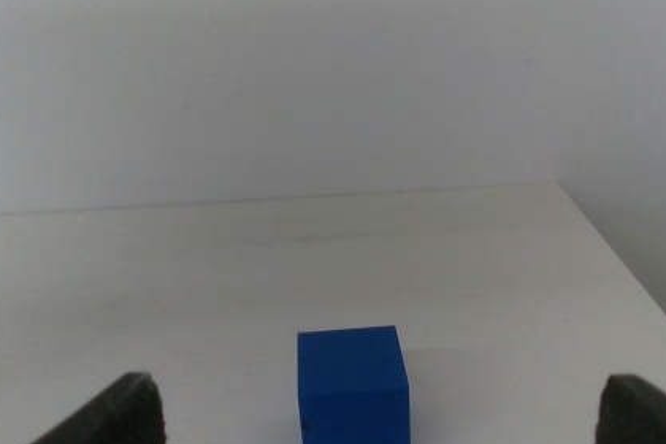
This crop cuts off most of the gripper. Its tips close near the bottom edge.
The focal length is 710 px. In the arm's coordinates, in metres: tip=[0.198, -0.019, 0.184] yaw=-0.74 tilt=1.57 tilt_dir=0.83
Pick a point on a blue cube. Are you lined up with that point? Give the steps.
Blue cube: pixel (352, 398)
Going straight down, the gripper lands: below the picture
Offset right in the picture ≈ -0.011 m
Offset up in the picture ≈ 0.169 m
Picture right, in the arm's axes = (cos(yaw), sin(yaw)) = (cos(-0.74), sin(-0.74)) = (0.738, -0.674)
Picture up, in the arm's axes = (-sin(yaw), cos(yaw)) = (0.674, 0.738)
Move = offset right × picture right + offset up × picture up = -0.011 × (0.738, -0.674) + 0.169 × (0.674, 0.738) = (0.106, 0.132) m
Goal = tip + move = (0.198, -0.019) + (0.106, 0.132) = (0.304, 0.113) m
Distance to move = √(0.106² + 0.132²) = 0.169 m
Lined up (within 0.02 m)? 0.169 ≥ 0.02, so no
